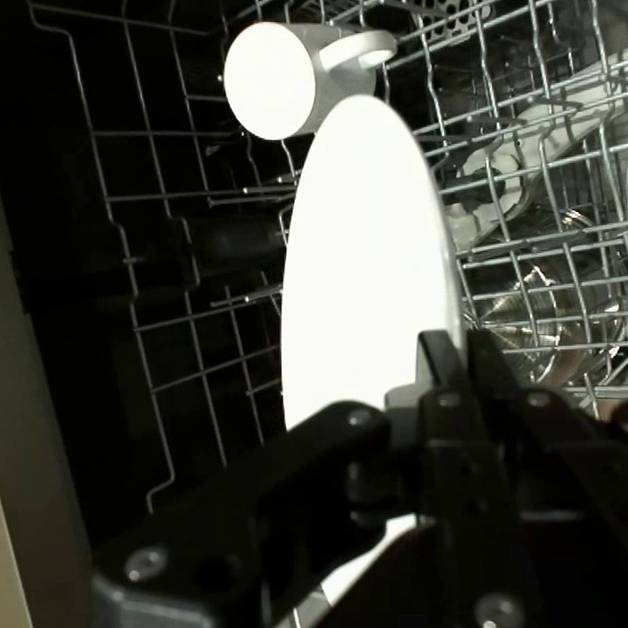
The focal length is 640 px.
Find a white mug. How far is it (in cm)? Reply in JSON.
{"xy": [301, 66], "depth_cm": 45.4}
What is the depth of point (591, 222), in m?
0.464
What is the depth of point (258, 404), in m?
0.656
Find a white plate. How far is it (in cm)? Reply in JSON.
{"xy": [366, 219], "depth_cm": 26.1}
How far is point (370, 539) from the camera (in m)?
0.127
